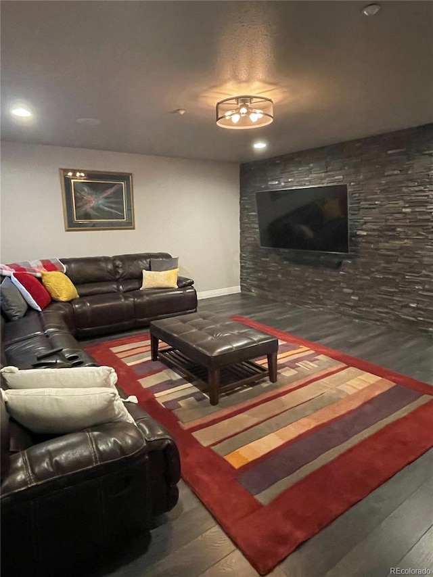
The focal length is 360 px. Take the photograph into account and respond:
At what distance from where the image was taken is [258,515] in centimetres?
176

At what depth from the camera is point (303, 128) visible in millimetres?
3984

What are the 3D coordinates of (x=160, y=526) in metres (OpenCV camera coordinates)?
(-0.27, 1.14, 1.72)

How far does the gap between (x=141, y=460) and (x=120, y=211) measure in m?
4.52

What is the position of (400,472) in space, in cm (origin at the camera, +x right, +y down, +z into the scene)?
(104, 104, 203)

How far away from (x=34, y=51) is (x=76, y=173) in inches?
120

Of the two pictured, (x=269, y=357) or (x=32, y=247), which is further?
(x=32, y=247)

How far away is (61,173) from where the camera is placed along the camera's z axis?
487cm

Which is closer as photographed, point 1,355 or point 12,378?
point 12,378

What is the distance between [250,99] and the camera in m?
2.87

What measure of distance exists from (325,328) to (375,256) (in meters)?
1.11

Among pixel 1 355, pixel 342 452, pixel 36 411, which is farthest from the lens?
pixel 1 355

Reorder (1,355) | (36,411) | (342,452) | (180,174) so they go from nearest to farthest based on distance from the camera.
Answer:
(36,411) → (342,452) → (1,355) → (180,174)

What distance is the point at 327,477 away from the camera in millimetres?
2000

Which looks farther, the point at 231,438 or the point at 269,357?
the point at 269,357

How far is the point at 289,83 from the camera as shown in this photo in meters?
2.62

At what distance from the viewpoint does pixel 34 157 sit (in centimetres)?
464

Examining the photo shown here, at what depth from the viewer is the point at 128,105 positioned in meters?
3.06

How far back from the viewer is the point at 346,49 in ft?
6.91

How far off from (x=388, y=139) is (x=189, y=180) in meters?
2.99

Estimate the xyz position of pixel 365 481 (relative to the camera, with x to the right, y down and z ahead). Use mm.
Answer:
(809, 1051, 1961)

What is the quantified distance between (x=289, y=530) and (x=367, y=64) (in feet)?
8.94

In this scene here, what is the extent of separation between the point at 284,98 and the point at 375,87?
68 centimetres
